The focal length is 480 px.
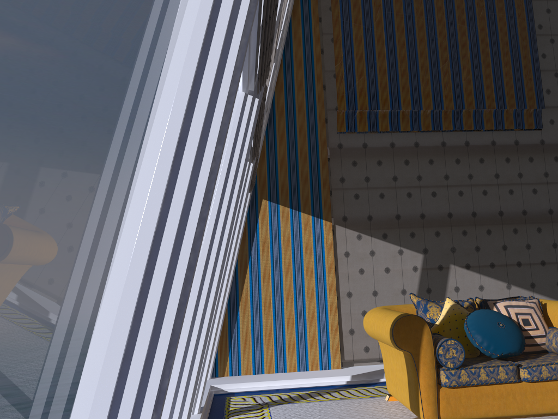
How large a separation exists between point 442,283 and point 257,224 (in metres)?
2.33

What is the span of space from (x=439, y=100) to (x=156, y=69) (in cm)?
1840

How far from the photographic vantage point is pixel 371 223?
584cm

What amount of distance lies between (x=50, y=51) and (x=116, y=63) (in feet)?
9.64

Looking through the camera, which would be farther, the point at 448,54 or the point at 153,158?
the point at 448,54

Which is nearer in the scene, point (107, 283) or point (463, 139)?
point (107, 283)

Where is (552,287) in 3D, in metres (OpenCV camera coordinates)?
(3.24, 0.90, 5.95)

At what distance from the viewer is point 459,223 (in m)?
5.95

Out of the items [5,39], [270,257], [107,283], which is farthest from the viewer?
[5,39]

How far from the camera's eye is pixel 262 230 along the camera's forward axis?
18.6 ft

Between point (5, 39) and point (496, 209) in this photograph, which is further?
point (5, 39)

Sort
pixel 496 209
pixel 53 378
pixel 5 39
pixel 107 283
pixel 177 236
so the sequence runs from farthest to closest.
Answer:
pixel 5 39
pixel 53 378
pixel 496 209
pixel 107 283
pixel 177 236

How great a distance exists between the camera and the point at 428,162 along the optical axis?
6019mm

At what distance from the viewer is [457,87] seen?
603 cm

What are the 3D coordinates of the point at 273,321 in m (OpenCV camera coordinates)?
(-0.18, 1.22, 5.54)

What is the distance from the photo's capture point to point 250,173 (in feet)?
13.8

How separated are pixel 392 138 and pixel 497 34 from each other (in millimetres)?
1943

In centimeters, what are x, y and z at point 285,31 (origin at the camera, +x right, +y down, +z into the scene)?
(-5, -224, 595)

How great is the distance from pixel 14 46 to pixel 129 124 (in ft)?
19.9

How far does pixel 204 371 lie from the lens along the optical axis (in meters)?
3.94

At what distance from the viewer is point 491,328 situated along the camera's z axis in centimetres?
372

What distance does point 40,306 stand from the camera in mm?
19056

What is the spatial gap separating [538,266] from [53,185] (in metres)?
19.6
